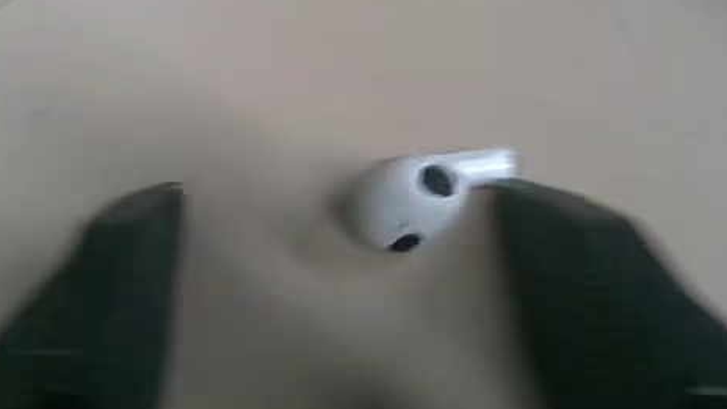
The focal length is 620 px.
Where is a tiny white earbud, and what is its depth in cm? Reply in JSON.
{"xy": [419, 199], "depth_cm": 9.4}
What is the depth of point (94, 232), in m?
0.090
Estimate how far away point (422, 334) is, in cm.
9.2
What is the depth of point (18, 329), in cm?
7.0
